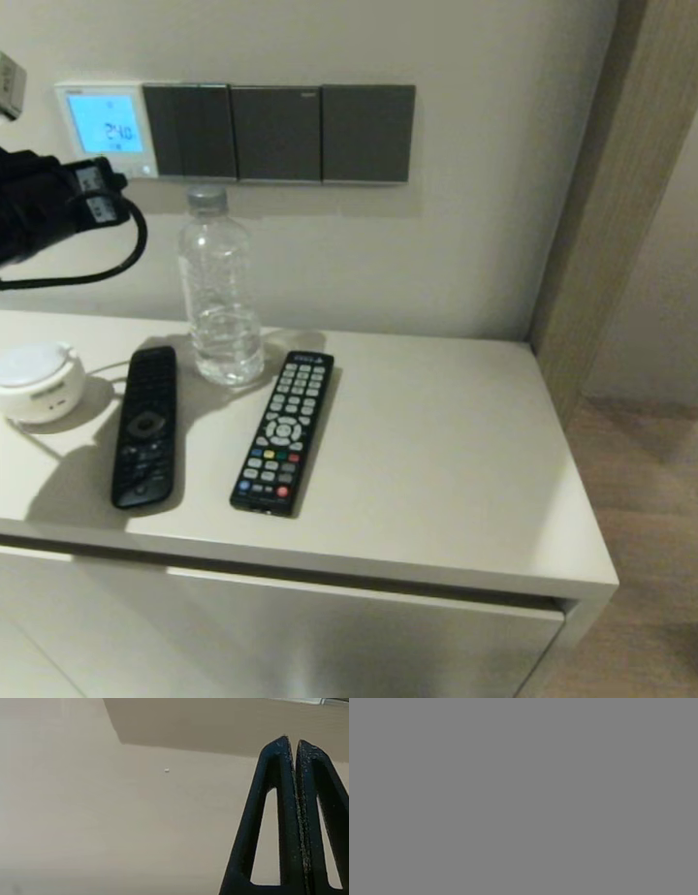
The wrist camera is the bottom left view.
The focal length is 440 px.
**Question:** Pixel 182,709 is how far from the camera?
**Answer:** 7.1 in.

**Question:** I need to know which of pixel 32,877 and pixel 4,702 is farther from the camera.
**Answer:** Pixel 32,877.

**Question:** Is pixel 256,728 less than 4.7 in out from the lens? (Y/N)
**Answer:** N.

